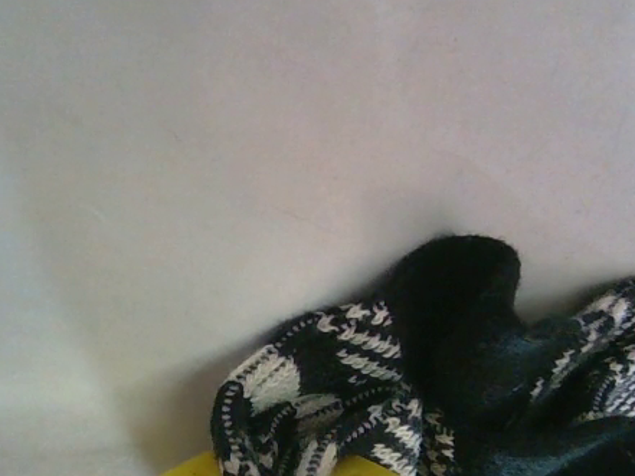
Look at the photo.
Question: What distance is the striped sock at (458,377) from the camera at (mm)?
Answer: 95

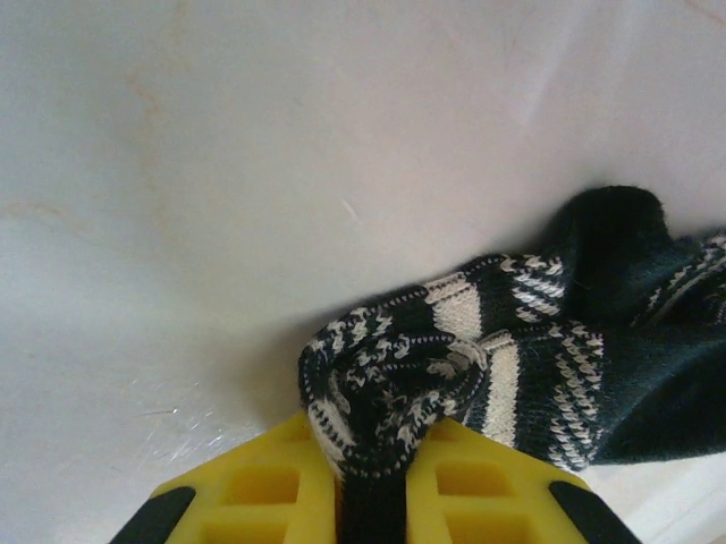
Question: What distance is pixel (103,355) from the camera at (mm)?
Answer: 74

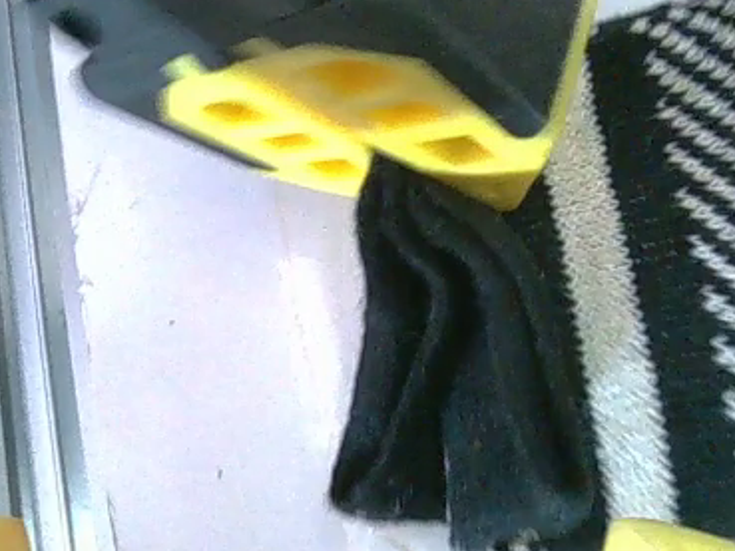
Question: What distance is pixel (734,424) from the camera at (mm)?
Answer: 123

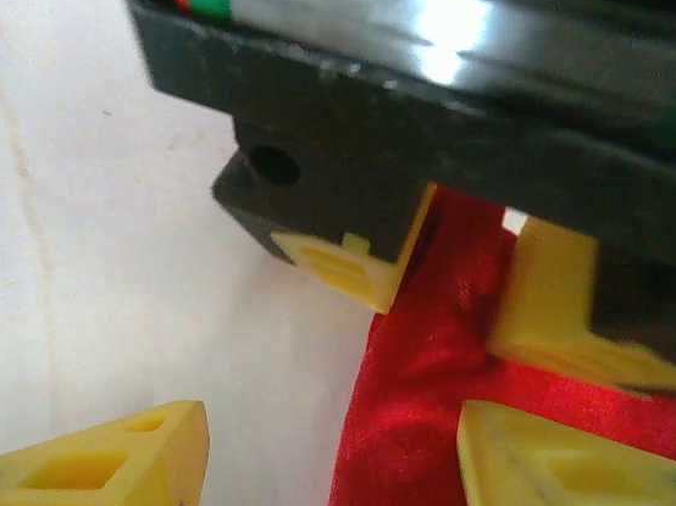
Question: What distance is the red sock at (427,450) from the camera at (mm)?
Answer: 100

